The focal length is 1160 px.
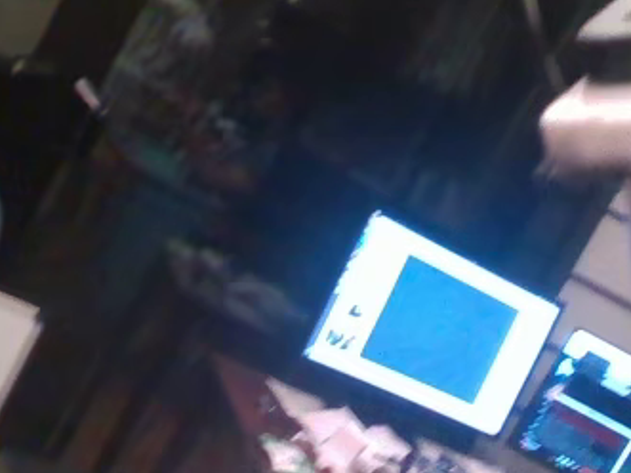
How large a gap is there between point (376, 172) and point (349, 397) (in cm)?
86.1

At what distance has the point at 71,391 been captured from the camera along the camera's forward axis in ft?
9.025

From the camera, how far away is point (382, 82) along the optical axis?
303.7cm

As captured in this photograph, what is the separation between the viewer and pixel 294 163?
3026mm

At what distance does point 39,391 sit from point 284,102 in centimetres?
95.2

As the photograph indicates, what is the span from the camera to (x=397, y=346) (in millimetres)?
2340

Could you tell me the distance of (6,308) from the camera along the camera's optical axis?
2.267m

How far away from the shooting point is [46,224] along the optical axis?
9.438ft

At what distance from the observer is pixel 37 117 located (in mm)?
2849

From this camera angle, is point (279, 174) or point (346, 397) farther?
point (279, 174)

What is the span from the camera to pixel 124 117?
2.934 meters

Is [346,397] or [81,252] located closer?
[346,397]

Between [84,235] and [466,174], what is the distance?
0.991 meters

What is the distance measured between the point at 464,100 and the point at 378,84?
229mm

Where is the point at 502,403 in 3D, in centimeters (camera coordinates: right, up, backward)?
(40.0, -35.7, -247.0)

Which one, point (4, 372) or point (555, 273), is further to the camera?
point (555, 273)

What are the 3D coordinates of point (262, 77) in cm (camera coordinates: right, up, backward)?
(-13.7, 40.9, -300.6)

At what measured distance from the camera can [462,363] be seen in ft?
7.910

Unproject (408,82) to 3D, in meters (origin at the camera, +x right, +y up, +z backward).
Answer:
(0.244, 0.401, -3.041)

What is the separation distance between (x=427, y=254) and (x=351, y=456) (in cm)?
47.2

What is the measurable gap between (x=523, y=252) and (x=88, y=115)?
3.850 ft
